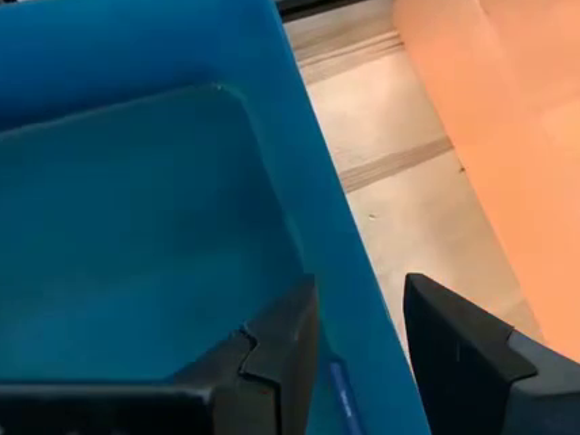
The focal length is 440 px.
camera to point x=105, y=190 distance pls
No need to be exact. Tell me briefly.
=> Close to 206 mm.
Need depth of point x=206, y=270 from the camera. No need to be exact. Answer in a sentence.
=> It's roughly 205 mm from the lens.
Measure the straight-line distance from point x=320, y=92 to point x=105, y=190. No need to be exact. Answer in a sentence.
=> I'd say 115 mm.
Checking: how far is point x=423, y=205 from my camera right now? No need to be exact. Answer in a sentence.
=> It's about 225 mm away.
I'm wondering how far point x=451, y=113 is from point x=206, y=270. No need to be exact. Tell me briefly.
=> 146 mm or so.
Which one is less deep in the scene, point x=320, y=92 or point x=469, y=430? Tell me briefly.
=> Point x=469, y=430, by the look of it.
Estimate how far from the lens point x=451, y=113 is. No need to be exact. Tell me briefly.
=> Somewhere near 222 mm.
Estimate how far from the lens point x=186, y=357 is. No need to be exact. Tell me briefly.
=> Depth: 197 mm.
